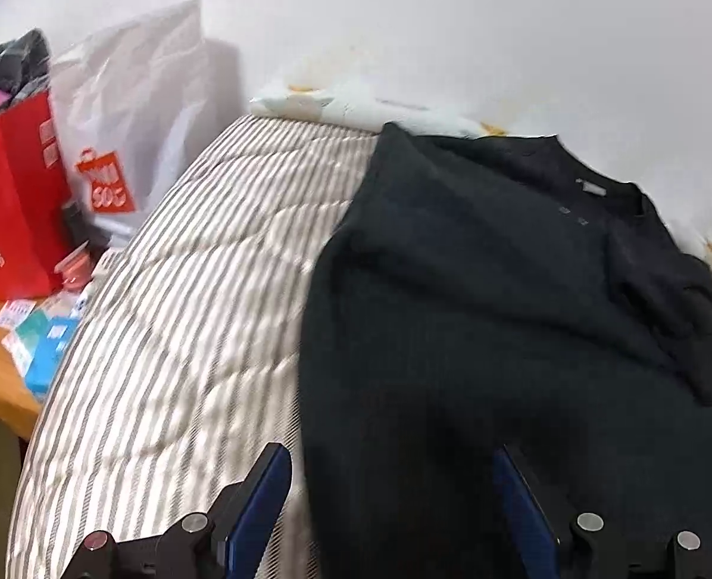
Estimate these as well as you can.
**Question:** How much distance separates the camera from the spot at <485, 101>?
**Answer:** Approx. 41.9 cm

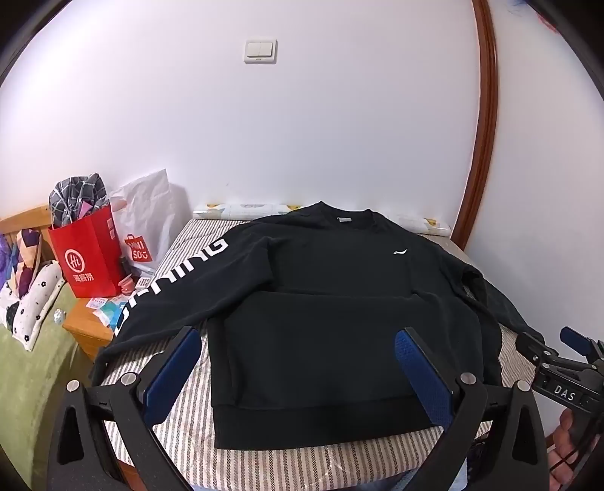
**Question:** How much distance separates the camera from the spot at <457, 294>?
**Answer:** Approx. 43.5 cm

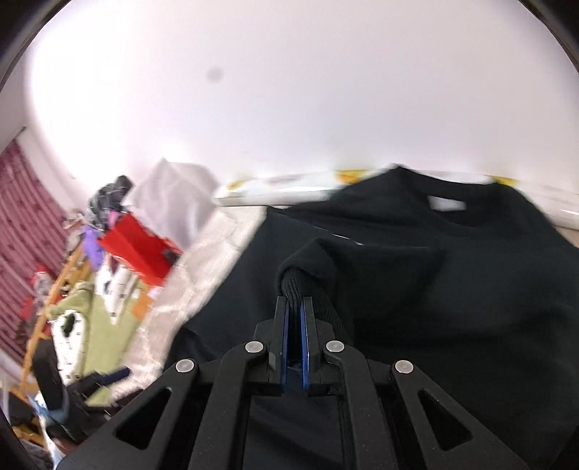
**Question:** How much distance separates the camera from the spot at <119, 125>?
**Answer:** Approx. 50.2 cm

